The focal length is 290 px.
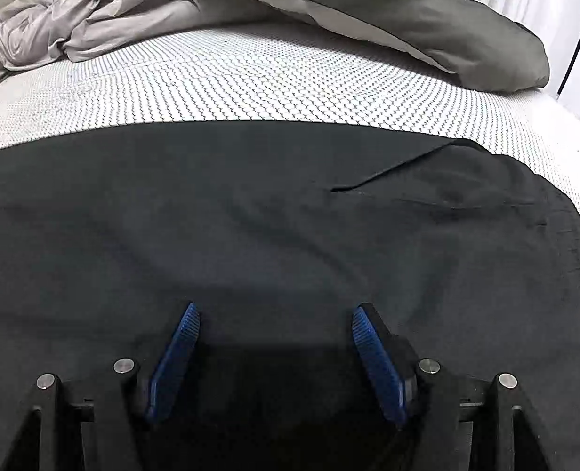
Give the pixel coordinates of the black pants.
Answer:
(216, 233)

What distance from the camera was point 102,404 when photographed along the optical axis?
5.4 centimetres

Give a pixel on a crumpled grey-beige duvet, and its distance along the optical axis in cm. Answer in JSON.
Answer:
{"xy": [84, 26], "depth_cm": 42.6}

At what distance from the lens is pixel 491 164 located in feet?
0.71

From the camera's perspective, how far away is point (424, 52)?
37.1 centimetres

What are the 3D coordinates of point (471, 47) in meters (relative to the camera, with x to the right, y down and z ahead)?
(0.309, -0.309, 0.336)

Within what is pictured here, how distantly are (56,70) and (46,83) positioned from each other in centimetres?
7.3

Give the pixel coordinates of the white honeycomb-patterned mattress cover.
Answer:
(263, 87)

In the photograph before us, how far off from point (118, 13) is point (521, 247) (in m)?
0.81

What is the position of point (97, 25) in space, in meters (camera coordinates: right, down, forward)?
(-0.448, -0.502, 0.435)

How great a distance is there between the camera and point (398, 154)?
0.746 feet

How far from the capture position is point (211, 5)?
47.6 cm

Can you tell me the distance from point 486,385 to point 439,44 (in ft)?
1.61

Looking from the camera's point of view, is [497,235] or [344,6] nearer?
[497,235]

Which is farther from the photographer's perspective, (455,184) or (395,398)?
(455,184)

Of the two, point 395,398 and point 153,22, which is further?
point 153,22

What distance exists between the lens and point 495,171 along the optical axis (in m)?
0.21

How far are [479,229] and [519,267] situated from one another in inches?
1.68

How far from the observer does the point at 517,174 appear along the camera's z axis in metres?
0.21

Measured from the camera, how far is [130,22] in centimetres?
44.5

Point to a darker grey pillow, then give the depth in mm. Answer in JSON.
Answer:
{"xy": [357, 7], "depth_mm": 352}
